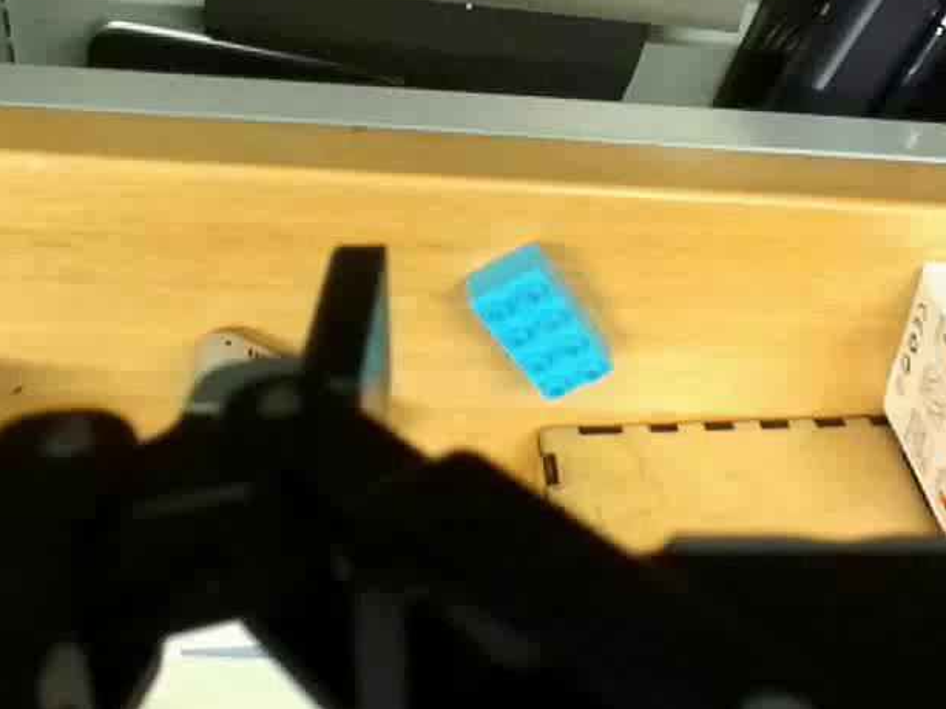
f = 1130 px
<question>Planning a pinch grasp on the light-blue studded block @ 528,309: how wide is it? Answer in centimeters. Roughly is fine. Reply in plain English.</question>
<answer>The physical width of the light-blue studded block @ 528,309 comes out to 4cm.</answer>
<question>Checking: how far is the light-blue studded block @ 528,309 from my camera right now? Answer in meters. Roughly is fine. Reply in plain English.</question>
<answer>Seen from the camera, the light-blue studded block @ 528,309 lies at a depth of 0.50m.</answer>
